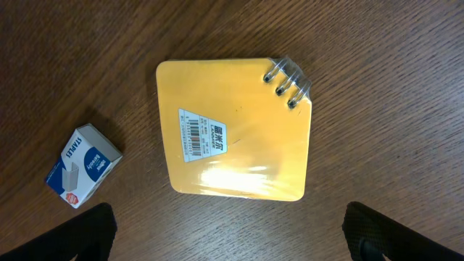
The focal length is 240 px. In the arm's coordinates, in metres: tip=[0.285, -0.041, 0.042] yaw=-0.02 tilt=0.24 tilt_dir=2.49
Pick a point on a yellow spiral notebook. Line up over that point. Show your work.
Yellow spiral notebook: at (235, 105)
Going straight down, the gripper lands at: (244, 170)
Gap right in the image ≈ -0.005 m
Gap up in the image ≈ 0.037 m
Image right, in the arm's axes = (cos(yaw), sin(yaw)) = (cos(-0.02), sin(-0.02)) = (1.000, -0.020)
Image up, in the arm's axes = (-sin(yaw), cos(yaw)) = (0.020, 1.000)
Move = gap right × image right + gap up × image up = -0.005 × (1.000, -0.020) + 0.037 × (0.020, 1.000) = (-0.004, 0.037) m
Target = tip + move = (0.285, -0.041) + (-0.004, 0.037) = (0.281, -0.004) m
Length of the move = √((-0.004)² + 0.037²) = 0.037 m
Lined up already (within 0.02 m)? 0.037 ≥ 0.02, so no
